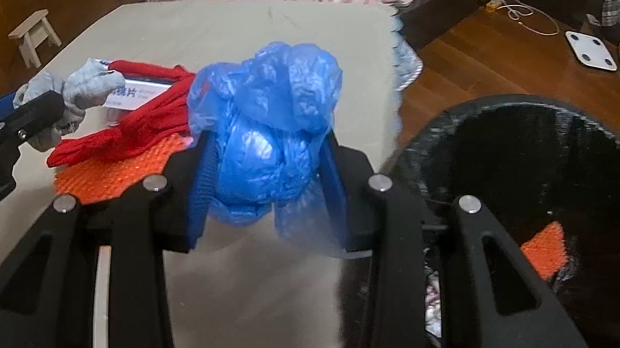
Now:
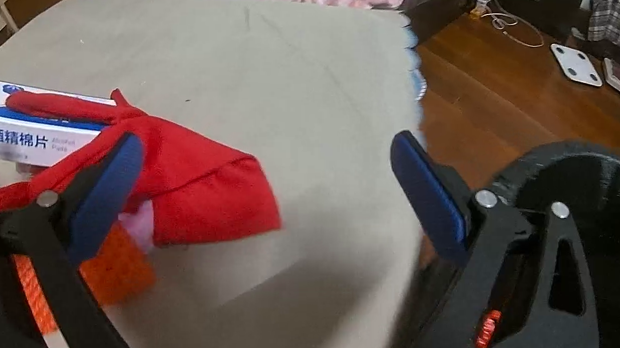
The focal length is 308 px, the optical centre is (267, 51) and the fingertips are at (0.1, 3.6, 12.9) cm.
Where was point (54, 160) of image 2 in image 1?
[138, 105]
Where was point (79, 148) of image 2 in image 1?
[156, 96]
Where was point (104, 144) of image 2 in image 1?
[174, 93]
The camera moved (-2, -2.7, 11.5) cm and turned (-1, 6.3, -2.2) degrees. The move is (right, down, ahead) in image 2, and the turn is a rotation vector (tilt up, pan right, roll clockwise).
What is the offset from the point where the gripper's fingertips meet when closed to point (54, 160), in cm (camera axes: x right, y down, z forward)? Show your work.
Same point in image 1: (138, 105)
Lens distortion: too large to triangulate
Depth by eye ≈ 15.5 cm
Right of the camera ≈ -13.8 cm
Down from the camera ≈ 7.1 cm
Offset = (right, down, depth) - fingertips = (-13.8, 7.1, 15.5) - (0.1, 3.6, 12.9) = (-13.9, 3.5, 2.6) cm
Would the fingertips close on that exact spot? no
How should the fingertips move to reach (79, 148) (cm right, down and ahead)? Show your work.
Same point in image 1: (156, 96)
Lens distortion: too large to triangulate
Depth by eye ≈ 16.4 cm
Right of the camera ≈ -12.2 cm
Down from the camera ≈ 6.2 cm
Offset = (right, down, depth) - fingertips = (-12.2, 6.2, 16.4) - (0.1, 3.6, 12.9) = (-12.3, 2.6, 3.5) cm
Would the fingertips close on that exact spot? no
